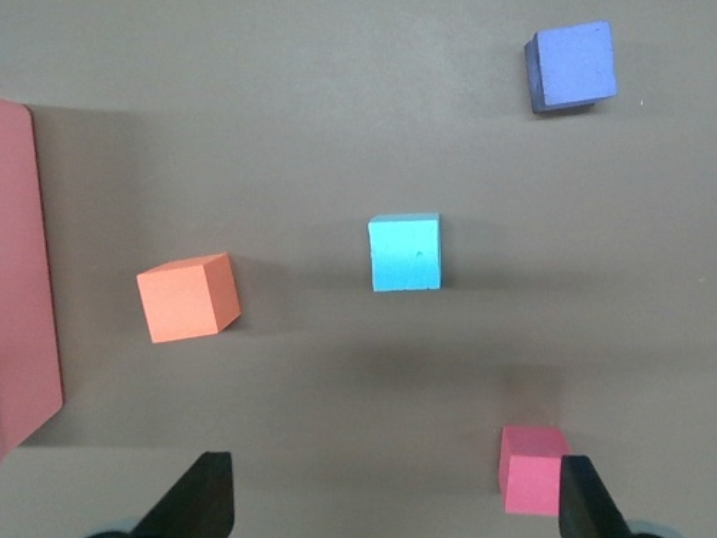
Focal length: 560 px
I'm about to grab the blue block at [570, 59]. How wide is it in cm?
7.0 centimeters
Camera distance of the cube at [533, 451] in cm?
51.5 centimeters
